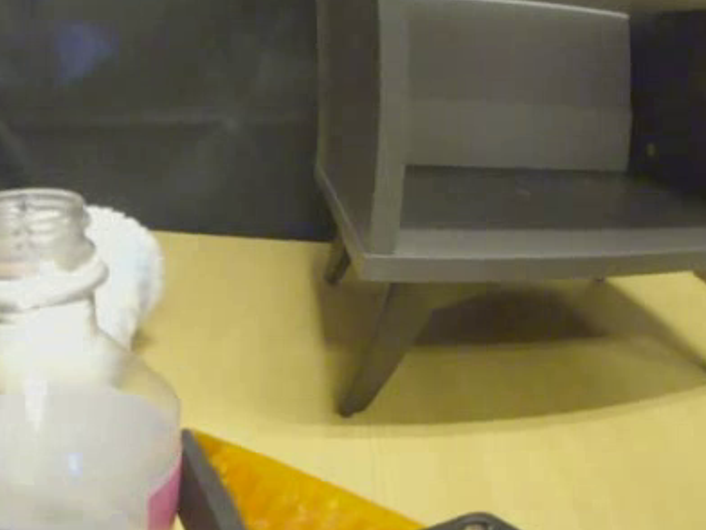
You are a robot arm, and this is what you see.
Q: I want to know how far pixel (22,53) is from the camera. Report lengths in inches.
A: 25.5in
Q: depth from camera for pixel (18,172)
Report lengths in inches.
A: 28.4in
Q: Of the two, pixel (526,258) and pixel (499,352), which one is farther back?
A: Pixel (499,352)
